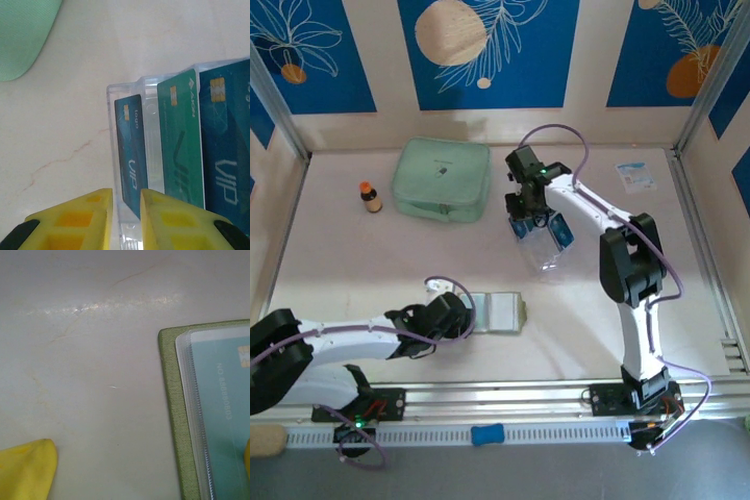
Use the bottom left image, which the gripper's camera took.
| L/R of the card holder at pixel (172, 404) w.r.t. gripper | Right |
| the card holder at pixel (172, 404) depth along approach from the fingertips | 0.017 metres |
